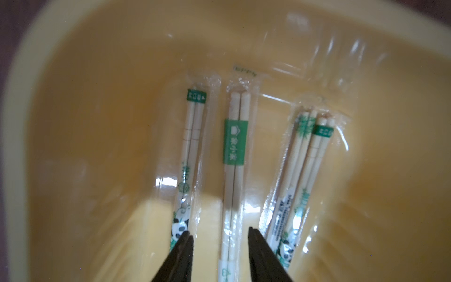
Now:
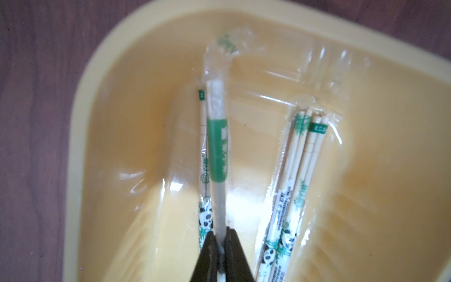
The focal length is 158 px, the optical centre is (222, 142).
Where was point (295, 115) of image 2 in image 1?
[299, 116]
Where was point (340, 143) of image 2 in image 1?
[346, 148]
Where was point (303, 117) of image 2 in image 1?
[308, 119]
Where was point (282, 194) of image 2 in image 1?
[282, 203]
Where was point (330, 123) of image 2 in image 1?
[336, 126]
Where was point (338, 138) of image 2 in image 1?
[344, 142]
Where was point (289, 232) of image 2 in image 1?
[288, 242]
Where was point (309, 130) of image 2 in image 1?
[313, 133]
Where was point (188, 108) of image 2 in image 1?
[176, 109]
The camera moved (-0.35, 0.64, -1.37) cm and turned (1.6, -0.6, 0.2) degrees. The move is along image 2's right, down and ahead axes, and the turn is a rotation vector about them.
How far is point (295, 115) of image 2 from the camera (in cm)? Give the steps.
In image 1: (299, 116)
Lens distortion: small
Without the rotation = (299, 116) rotated by (-1.6, 0.6, -0.2) degrees = (301, 120)
Parallax in x = 301 - 295 = 6 px, too small to triangulate
Depth by eye: about 11.3 cm
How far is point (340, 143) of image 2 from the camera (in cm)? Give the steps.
In image 1: (346, 148)
Lens distortion: small
Without the rotation = (346, 148) rotated by (-1.6, 0.6, -0.2) degrees = (349, 152)
Parallax in x = 349 - 340 = 9 px, too small to triangulate
Depth by eye: about 12.0 cm
